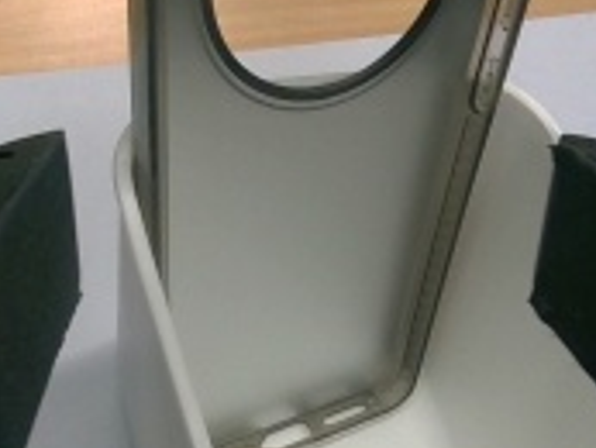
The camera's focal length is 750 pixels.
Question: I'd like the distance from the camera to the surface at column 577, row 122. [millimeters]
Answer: 311

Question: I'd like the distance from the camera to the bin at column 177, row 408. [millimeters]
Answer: 115

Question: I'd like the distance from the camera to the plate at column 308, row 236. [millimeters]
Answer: 169

